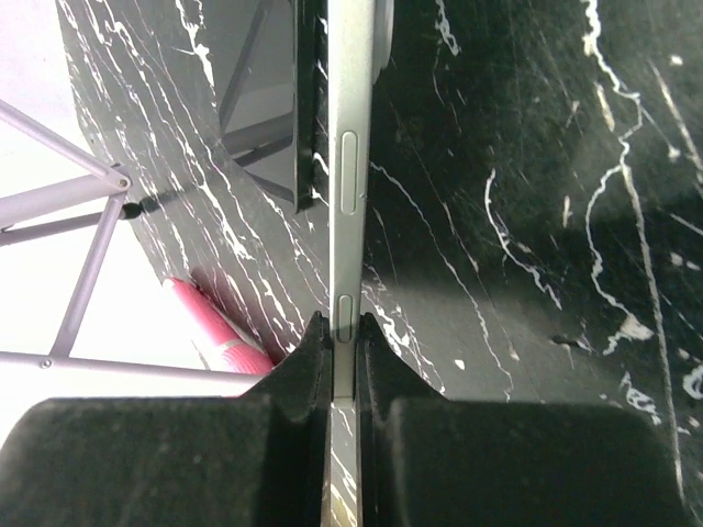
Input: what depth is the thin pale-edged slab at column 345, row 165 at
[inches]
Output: 3.3 inches.
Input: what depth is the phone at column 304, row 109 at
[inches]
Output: 6.2 inches.
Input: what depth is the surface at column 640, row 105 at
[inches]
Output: 3.2 inches.
